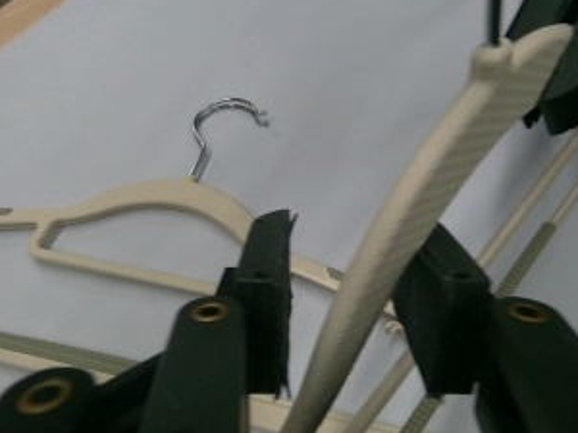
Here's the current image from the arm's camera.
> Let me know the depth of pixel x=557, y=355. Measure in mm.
61 millimetres
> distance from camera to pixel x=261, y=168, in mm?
283 millimetres
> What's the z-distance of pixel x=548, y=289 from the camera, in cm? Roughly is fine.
22 centimetres
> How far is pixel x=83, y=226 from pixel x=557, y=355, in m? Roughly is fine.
0.26 metres
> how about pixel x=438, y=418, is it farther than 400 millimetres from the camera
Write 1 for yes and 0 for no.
0
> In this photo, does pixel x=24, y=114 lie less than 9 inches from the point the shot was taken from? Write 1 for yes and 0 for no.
0
